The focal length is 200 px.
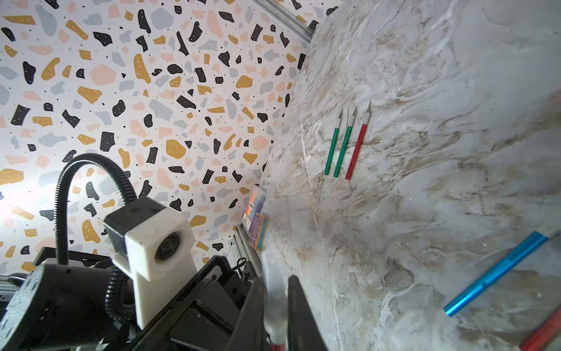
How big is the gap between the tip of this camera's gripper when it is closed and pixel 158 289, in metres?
0.104

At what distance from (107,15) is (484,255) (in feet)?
2.932

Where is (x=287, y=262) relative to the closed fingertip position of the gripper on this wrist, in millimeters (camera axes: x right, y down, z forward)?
(22, 127, 329)

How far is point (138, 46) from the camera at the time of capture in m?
0.582

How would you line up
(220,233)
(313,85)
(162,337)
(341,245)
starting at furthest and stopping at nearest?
(220,233) → (313,85) → (341,245) → (162,337)

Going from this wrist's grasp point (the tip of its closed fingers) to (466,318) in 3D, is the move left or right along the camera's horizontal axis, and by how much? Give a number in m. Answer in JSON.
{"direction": "right", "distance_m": 0.166}

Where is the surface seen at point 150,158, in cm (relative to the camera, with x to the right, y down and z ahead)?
(-41.3, -5.0, 64.3)

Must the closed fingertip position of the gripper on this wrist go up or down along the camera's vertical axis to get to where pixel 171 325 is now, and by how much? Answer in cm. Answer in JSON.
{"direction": "down", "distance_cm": 4.8}

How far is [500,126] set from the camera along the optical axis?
0.190 m

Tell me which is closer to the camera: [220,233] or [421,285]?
[421,285]

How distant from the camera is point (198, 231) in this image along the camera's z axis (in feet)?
2.425

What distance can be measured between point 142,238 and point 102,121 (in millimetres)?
668

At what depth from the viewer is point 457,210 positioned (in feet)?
0.654

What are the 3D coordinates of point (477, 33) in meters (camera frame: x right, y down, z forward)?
(0.238, -0.155, 0.232)

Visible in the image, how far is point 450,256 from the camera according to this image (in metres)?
0.193

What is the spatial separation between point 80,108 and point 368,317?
2.703ft

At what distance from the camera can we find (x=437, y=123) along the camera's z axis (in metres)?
0.240

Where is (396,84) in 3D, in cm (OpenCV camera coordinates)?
(19.1, -13.3, 31.2)

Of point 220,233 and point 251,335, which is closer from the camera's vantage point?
point 251,335

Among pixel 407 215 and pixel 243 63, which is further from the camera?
pixel 243 63

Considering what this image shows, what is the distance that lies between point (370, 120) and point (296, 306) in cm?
33.5

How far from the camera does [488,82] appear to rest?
20.9 centimetres

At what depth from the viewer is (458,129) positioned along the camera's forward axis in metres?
0.220

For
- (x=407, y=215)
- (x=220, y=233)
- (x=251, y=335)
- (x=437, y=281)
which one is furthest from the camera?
(x=220, y=233)

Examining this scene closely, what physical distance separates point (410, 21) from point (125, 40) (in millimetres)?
716

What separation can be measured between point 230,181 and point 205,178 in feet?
0.300

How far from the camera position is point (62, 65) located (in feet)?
1.754
